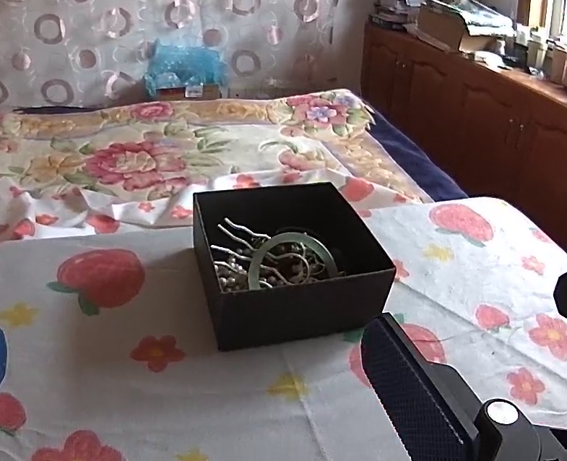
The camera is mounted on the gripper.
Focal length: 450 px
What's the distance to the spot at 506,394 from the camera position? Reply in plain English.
The estimated depth of the spot at 506,394 from the camera is 28.9 centimeters.
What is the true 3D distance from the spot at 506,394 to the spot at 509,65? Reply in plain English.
A string stretched from the spot at 506,394 to the spot at 509,65 would measure 171.9 centimeters.
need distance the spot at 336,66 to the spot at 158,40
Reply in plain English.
The distance from the spot at 336,66 to the spot at 158,40 is 94.2 centimeters.
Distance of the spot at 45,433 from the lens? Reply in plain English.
Measured from the camera, the spot at 45,433 is 22.3 centimeters away.
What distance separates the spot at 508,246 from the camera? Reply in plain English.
The distance between the lens and the spot at 508,246 is 44.7 centimeters.
